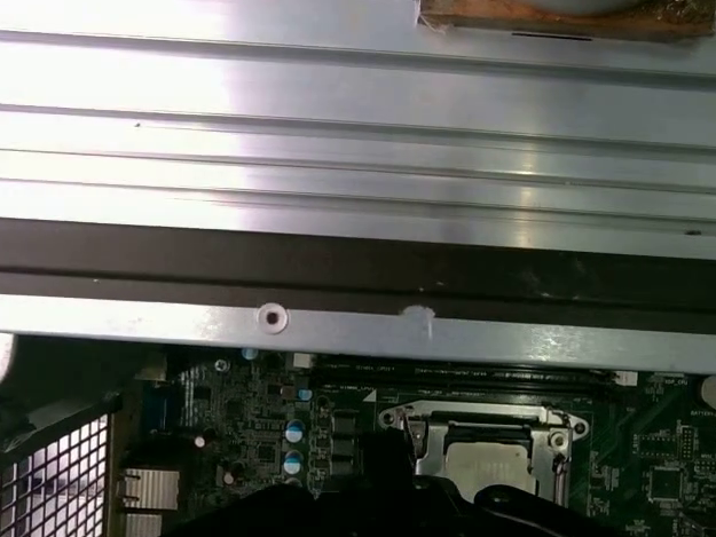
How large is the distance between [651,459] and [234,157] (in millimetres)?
264

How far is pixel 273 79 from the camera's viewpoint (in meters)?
0.247

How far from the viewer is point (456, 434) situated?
214 millimetres

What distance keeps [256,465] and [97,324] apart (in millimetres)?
170

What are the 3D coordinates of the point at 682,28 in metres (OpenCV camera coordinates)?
(0.172, -0.128, 0.242)

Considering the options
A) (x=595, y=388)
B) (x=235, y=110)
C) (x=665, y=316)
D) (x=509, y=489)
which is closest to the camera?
(x=665, y=316)

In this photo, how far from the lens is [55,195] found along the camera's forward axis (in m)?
0.242

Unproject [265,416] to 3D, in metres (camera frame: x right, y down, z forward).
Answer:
(-0.045, 0.072, 0.218)

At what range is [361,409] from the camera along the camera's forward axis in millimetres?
219

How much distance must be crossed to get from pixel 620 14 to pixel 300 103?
0.177m

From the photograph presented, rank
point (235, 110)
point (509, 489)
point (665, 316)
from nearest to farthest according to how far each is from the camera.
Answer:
point (665, 316), point (509, 489), point (235, 110)

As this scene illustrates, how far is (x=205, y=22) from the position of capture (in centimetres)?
24.6

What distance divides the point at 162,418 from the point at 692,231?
0.971 ft

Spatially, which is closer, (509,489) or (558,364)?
(558,364)

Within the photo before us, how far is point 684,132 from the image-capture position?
9.91 inches

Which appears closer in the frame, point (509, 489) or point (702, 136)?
point (509, 489)

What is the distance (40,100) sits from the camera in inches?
9.57

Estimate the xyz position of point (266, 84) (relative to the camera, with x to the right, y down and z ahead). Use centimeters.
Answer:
(-5.0, -10.0, 24.7)

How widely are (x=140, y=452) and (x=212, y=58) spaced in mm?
203

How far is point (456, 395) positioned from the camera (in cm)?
21.9

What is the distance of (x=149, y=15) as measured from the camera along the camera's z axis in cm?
24.5

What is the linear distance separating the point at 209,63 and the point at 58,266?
8.30 inches

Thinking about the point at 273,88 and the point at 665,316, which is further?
the point at 273,88
